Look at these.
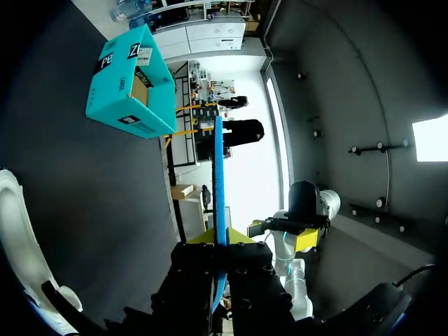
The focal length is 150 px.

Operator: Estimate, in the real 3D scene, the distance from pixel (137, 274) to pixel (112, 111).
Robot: 1.7 ft.
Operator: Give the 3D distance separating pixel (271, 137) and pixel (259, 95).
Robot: 3.6 ft.
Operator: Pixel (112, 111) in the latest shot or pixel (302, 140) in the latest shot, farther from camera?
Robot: Pixel (302, 140) in the latest shot.
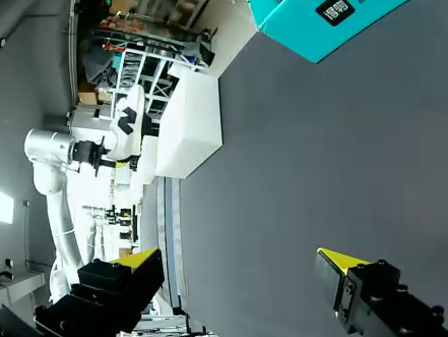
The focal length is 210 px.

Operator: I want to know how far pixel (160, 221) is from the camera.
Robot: 4.8 ft.
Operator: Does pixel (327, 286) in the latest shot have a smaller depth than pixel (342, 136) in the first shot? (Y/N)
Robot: Y.
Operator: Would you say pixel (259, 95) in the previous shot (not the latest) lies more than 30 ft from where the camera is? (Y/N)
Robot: N.
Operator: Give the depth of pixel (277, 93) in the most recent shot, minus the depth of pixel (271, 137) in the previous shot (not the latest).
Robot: -8.9 ft.
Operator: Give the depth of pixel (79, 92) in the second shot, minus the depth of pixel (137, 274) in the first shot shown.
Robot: 11.3 ft.
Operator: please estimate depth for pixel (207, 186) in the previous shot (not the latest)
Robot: 10.4 ft.
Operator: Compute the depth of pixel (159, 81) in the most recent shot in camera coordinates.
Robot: 13.5 ft.
